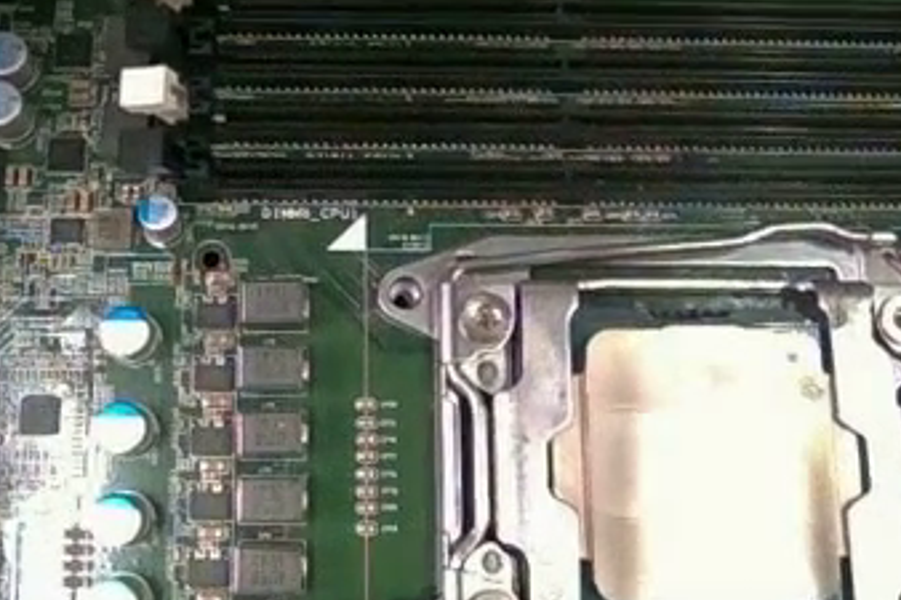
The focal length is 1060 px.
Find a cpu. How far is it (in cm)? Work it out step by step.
Position in the image: (715, 468)
Edges: (582, 468), (841, 468)
Size in the image = 841 − 582 = 259 px
Actual size ≈ 4.2 cm
Distance from the camera = focal length × actual size ÷ size in the image = 1060 × 4.2 ÷ 259 = 17.2 cm
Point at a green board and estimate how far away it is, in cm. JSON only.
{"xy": [9, 401], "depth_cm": 17.2}
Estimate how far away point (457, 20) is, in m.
0.186
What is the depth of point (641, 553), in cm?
16.3
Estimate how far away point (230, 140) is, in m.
0.179
